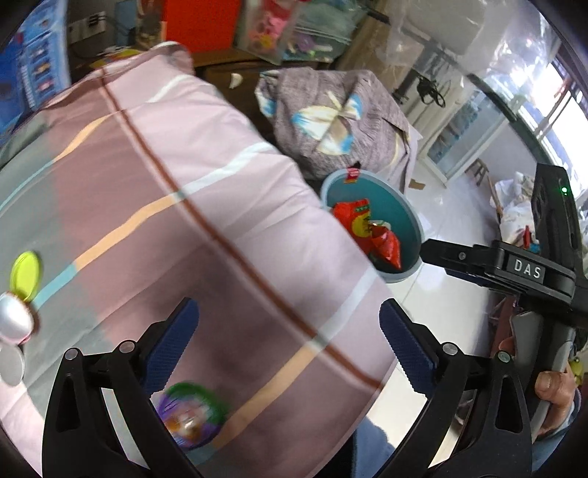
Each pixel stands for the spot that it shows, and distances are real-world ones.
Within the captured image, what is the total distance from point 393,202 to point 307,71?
373 millimetres

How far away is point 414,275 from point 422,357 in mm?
1020

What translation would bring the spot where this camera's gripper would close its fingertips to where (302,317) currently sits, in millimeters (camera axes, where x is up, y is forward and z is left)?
(-36, 64, -14)

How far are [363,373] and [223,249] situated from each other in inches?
7.03

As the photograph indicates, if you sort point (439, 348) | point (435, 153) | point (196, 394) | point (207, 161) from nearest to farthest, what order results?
point (439, 348) < point (196, 394) < point (207, 161) < point (435, 153)

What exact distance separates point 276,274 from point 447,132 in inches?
71.52

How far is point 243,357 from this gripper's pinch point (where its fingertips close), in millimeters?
81

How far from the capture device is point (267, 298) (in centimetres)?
19.6

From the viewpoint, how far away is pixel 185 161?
0.240 meters

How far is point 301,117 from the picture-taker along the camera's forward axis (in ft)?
1.314

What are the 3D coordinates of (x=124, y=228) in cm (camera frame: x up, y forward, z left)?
(1.1, 18.5, 16.5)

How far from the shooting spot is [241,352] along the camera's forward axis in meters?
0.168

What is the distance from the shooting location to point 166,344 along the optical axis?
0.074 m

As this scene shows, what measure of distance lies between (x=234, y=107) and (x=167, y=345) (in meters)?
0.681

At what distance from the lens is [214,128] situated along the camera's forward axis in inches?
9.94

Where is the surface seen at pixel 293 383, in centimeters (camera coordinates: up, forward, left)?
(-12.3, 16.5, -0.5)

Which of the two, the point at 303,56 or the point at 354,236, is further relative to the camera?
the point at 303,56

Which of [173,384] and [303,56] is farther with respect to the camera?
[303,56]

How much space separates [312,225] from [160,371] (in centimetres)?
19.0

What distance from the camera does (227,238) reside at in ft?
0.688

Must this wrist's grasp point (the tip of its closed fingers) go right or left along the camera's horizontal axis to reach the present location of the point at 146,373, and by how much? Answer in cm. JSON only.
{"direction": "left", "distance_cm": 4.8}

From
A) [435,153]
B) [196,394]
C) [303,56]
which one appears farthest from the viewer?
[435,153]

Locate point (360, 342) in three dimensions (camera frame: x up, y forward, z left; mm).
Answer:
(-100, 194, -71)

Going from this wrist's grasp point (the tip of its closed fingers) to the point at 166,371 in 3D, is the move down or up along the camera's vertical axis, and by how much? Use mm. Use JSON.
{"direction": "down", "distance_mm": 18}

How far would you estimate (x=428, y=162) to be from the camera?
1.456 meters

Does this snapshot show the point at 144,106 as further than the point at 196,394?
Yes

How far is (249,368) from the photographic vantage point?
163 millimetres
